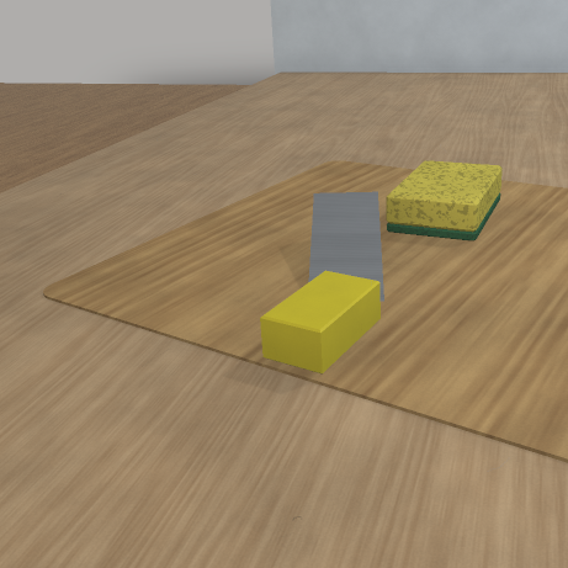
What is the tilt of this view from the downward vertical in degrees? 66
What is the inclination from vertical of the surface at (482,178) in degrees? 89
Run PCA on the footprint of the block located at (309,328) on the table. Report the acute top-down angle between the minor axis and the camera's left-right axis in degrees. 34
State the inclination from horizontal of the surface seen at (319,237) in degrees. 18
